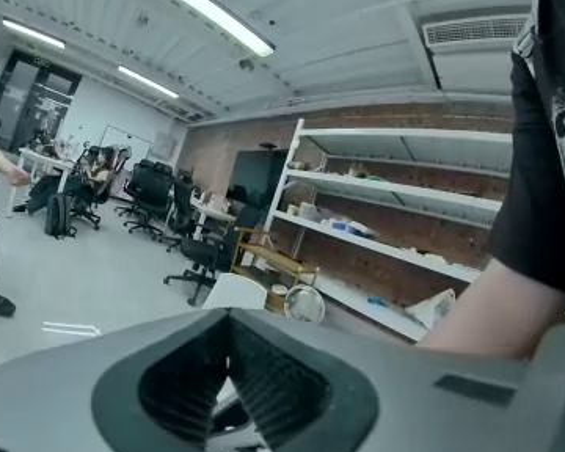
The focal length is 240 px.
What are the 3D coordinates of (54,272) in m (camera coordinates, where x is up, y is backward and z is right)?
(-0.431, -1.323, -1.733)

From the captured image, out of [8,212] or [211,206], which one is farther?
[211,206]

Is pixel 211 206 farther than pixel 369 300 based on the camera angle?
Yes

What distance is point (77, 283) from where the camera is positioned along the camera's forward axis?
4.587 feet

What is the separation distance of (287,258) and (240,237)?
44.8 centimetres

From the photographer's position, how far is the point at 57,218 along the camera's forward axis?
1.754m

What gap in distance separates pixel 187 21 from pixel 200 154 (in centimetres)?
330.0

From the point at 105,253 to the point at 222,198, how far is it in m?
2.017

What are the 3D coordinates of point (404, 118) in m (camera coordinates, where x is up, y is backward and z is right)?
(1.081, -2.312, 1.323)

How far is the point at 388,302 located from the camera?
208.4cm

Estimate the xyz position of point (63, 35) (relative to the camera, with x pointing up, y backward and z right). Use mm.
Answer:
(3178, -2101, -3511)

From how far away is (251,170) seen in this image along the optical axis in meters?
3.024

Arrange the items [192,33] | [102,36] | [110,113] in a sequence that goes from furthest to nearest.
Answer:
[110,113] → [102,36] → [192,33]

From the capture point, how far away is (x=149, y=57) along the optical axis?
3038 mm

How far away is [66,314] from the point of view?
106.1 centimetres

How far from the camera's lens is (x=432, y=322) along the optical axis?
144.8 cm

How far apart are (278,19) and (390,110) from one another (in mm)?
1539

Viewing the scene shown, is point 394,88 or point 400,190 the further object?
point 394,88

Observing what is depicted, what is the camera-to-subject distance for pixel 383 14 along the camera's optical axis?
62.73 inches

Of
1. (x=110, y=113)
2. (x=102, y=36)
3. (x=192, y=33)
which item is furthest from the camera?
(x=110, y=113)

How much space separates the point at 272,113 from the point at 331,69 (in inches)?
49.53

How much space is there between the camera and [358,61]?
233.8 cm

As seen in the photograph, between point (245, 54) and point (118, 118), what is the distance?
10.933 feet
